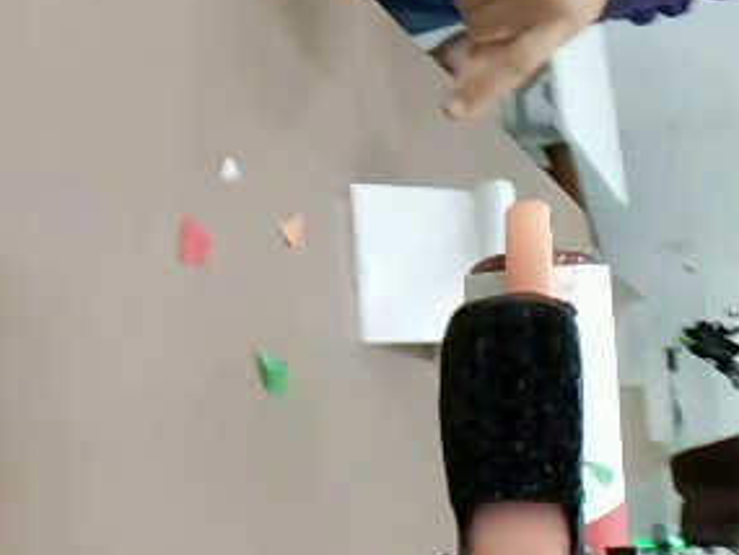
Which is further into the scene, the surface at x=328, y=354 or the surface at x=123, y=320?
Answer:
The surface at x=328, y=354
Can you tell how far the surface at x=84, y=102 is from the camera?
Answer:
About 0.369 metres
How far does the camera sit from the surface at x=229, y=413?
Answer:
About 0.437 metres
